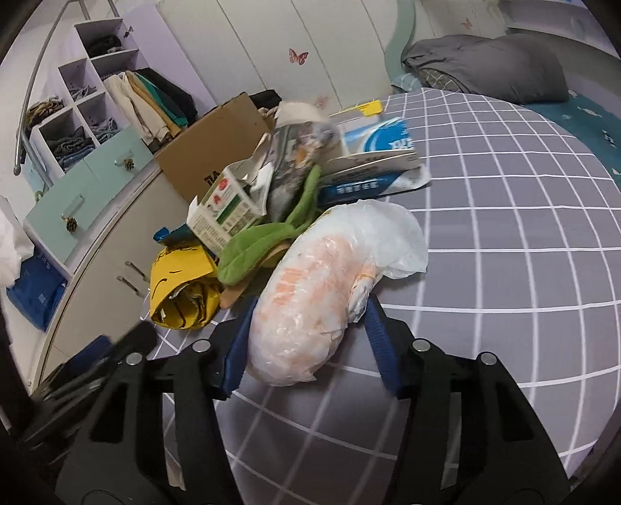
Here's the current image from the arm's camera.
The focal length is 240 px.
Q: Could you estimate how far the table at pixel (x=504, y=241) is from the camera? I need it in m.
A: 0.111 meters
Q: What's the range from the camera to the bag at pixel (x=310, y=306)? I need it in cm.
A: 9.5 centimeters
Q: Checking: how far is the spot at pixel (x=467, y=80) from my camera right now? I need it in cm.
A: 66.0 centimeters
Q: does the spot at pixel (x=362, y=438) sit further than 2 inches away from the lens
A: yes
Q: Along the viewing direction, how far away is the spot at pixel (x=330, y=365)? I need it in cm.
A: 11.3 centimeters
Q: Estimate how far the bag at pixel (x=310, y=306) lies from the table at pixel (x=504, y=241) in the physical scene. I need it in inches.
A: 4.7 inches
